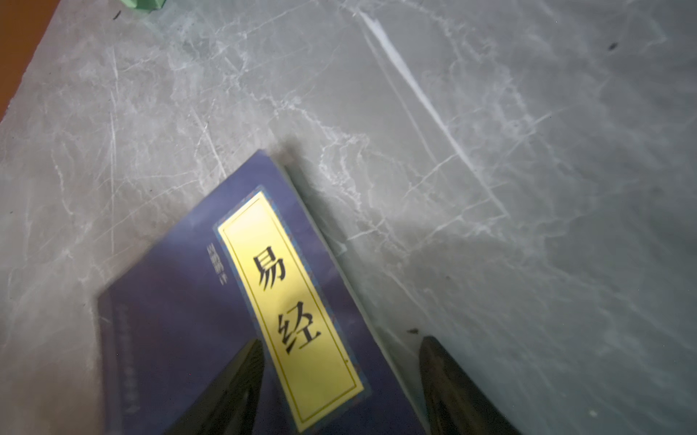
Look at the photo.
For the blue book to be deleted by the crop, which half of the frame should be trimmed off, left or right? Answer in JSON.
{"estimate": "left"}
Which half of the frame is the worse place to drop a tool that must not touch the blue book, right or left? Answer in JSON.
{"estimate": "left"}
